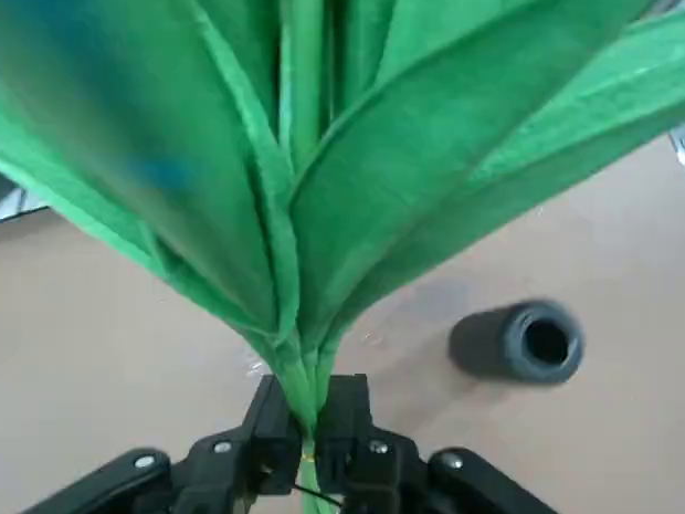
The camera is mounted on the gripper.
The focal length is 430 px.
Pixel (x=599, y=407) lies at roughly 62.7 cm from the camera.
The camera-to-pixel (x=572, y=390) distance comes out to 62.9 cm.
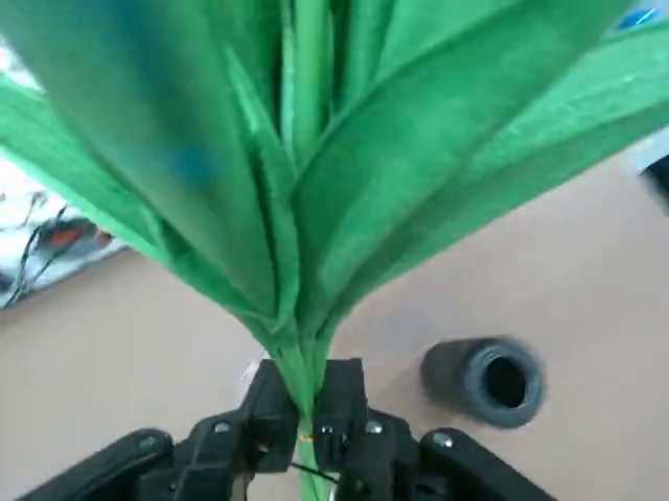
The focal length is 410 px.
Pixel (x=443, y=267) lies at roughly 63.7 cm from the camera.
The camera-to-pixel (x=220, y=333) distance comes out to 60.0 cm.
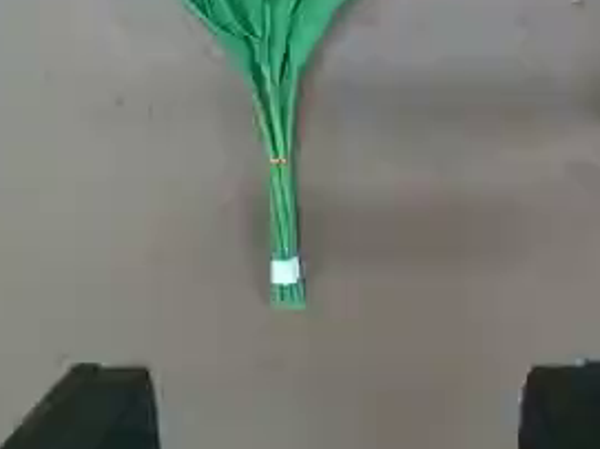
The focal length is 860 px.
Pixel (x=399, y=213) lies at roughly 57.3 cm from the camera.
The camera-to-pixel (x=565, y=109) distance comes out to 54.1 cm.
